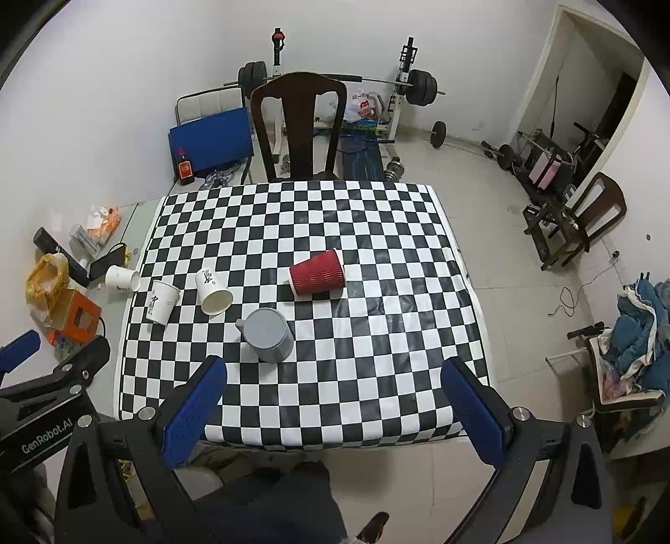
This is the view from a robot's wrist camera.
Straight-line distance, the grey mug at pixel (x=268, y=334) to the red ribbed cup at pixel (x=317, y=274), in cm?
16.1 centimetres
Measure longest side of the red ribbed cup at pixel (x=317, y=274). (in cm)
11.1 centimetres
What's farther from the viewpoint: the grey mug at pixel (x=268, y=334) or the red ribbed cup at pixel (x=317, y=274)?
the red ribbed cup
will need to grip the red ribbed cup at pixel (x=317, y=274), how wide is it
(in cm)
7.9 centimetres
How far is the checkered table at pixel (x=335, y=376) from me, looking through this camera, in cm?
48.2 centimetres
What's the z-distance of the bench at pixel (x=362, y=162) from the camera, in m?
1.708 metres
